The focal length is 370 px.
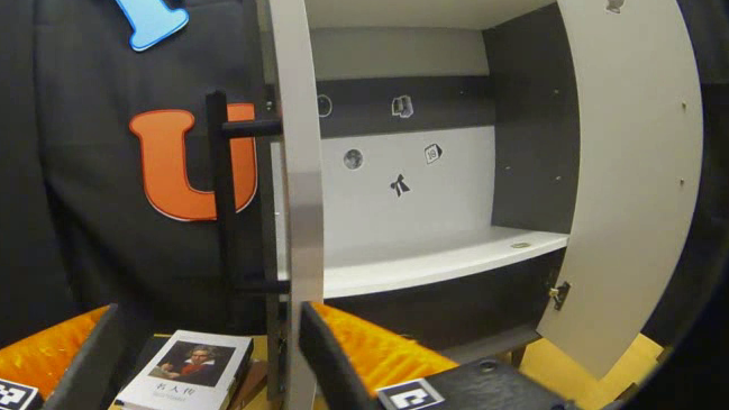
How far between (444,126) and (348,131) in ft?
0.679

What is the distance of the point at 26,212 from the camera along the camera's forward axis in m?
0.531

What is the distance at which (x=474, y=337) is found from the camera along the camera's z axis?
0.662 metres

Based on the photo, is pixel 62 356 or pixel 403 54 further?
pixel 403 54

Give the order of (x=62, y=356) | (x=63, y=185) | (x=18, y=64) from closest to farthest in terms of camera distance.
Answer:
(x=62, y=356) → (x=18, y=64) → (x=63, y=185)

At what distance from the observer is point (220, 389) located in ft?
1.734

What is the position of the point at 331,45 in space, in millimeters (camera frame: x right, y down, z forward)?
(-44, -339, 623)

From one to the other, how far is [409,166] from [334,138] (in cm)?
17.0

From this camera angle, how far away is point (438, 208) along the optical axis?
30.51 inches

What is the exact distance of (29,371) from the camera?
58 millimetres

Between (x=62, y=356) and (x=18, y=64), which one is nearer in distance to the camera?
(x=62, y=356)

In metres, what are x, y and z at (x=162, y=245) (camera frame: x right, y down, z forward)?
(-0.495, 0.130, 0.795)

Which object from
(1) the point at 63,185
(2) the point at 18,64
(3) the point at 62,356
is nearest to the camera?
(3) the point at 62,356

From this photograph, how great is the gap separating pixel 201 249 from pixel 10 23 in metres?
0.828

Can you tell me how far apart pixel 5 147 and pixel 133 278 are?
50.7cm

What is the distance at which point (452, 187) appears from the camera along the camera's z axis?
0.769 metres

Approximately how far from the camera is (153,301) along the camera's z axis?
821 millimetres

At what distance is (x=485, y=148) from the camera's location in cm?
76.6

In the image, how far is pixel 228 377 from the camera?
56.2 centimetres

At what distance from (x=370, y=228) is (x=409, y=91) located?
0.319 m

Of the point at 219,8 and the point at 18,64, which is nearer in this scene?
the point at 18,64

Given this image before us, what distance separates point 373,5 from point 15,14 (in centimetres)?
83.1

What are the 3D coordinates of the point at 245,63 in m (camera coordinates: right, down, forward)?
(-0.274, -0.393, 0.778)
